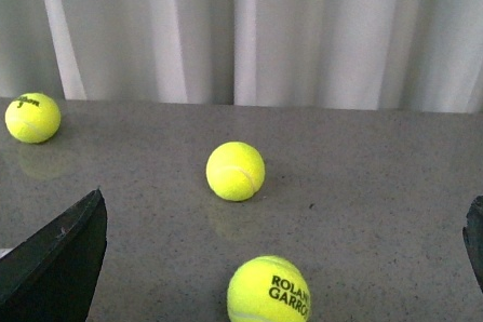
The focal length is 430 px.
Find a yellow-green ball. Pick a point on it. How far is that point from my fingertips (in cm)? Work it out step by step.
Where the fingertips would meet: at (277, 205), depth ≈ 10.0 cm
Yellow-green ball: at (268, 297), depth ≈ 32.0 cm
Ahead = object depth − fingertip depth = 32.0 − 10.0 = 22.0 cm
Right of the fingertips ≈ 1.1 cm
Down from the fingertips ≈ 11.8 cm
Straight-line distance = √(ahead² + right² + down²) = √(22.0² + 1.1² + 11.8²) = 25.0 cm
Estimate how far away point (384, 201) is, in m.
0.508
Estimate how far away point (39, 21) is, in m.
0.683
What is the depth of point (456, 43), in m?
0.648
